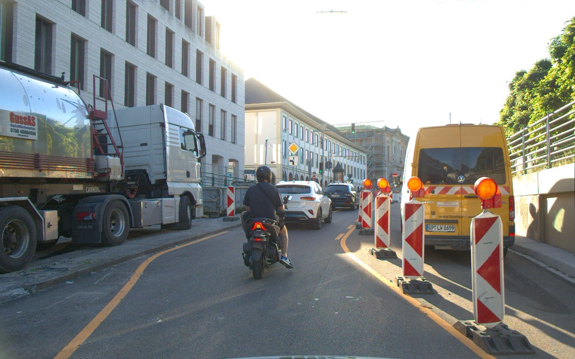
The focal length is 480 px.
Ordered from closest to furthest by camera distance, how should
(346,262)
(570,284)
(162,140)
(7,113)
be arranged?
(570,284)
(7,113)
(346,262)
(162,140)

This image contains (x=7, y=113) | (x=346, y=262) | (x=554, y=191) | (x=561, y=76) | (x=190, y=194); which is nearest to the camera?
(x=7, y=113)

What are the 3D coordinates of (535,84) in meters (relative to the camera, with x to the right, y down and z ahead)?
(15.21, -5.50, 30.16)

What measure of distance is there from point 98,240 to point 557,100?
26.6 metres

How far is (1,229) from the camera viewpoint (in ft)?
24.2

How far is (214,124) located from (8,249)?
3453 centimetres

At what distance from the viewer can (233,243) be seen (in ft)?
38.1

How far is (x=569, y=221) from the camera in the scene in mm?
9547

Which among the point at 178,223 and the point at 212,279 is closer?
the point at 212,279

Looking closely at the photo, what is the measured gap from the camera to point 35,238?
8053 millimetres

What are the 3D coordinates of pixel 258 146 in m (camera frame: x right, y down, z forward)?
(-4.21, -3.62, 60.34)

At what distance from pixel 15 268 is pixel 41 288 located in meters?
1.38

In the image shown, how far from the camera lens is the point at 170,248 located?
10657 mm

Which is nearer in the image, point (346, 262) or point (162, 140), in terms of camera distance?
point (346, 262)

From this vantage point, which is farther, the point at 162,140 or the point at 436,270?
the point at 162,140

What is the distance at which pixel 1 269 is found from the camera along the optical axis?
7322mm

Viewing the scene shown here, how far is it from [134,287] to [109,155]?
5429 millimetres

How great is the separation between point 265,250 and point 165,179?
7.50 meters

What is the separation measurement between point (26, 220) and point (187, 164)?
670 centimetres

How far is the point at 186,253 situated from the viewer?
390 inches

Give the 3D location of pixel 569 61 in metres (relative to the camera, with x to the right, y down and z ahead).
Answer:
(13.06, -5.17, 22.75)

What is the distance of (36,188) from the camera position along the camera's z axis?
29.4ft

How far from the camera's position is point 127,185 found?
11804 mm
